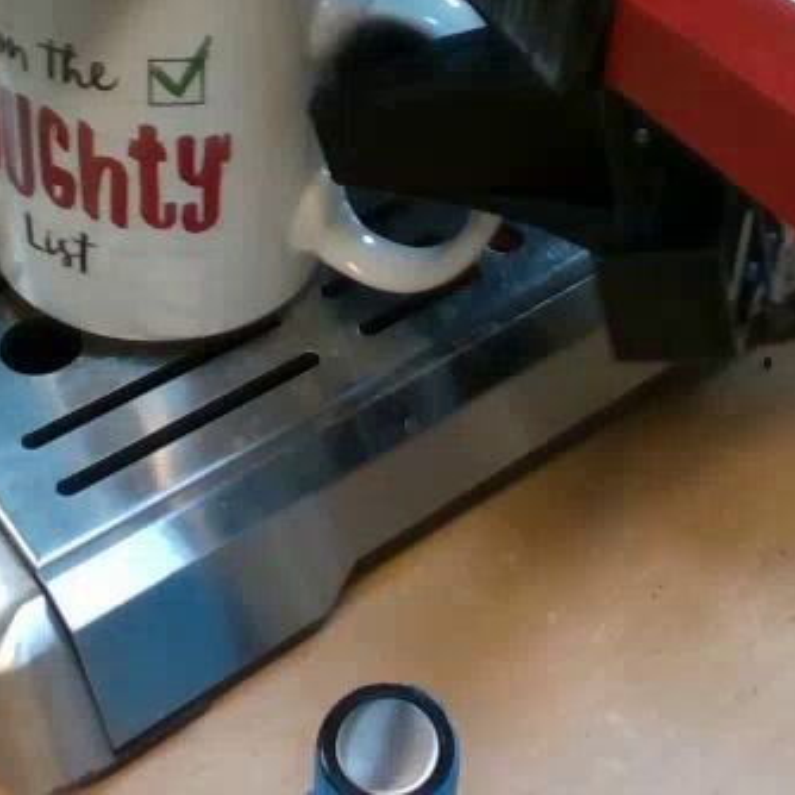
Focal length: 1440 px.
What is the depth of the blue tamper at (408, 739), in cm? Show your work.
True size ≈ 2.4 cm
Endpoints: (317, 739), (458, 739)
Apparent size = 458 - 317 = 141 px
Depth = focal length * true size / apparent size = 1440 * 2.4 / 141 = 24.5 cm
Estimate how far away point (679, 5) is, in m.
0.19
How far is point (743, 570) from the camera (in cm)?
35.8
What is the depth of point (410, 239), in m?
0.34
